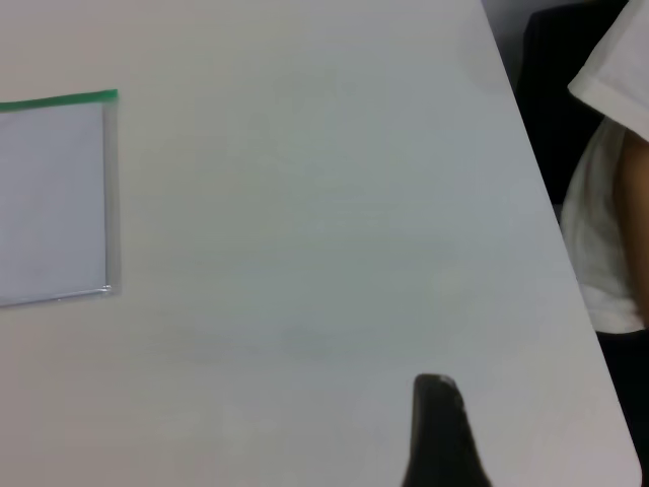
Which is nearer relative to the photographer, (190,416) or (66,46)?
(190,416)

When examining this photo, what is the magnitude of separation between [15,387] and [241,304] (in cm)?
17.7

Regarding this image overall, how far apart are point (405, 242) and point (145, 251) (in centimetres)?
22.6

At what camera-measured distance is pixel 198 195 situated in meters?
0.563

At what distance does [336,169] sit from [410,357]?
197mm

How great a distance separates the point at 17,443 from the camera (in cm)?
44.2

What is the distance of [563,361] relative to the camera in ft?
1.636

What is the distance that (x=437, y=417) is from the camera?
0.105 meters

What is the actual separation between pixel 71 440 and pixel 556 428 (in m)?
0.356

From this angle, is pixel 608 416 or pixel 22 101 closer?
pixel 608 416

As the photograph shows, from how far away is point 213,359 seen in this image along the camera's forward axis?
0.483 meters

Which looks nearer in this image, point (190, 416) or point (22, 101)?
point (190, 416)

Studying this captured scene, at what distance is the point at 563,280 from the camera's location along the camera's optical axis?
0.540 metres

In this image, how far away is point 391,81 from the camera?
0.657m

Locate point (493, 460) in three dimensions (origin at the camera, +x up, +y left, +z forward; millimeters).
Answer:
(-154, -127, 453)

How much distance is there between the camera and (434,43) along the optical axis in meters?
0.693

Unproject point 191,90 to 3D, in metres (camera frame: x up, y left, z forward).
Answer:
(0.161, 0.130, 0.630)

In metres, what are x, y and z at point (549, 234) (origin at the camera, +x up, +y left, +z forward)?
(0.013, -0.209, 0.564)

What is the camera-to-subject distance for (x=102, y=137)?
1.932 feet

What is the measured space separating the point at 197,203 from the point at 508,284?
0.931 ft

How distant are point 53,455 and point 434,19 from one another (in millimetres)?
588
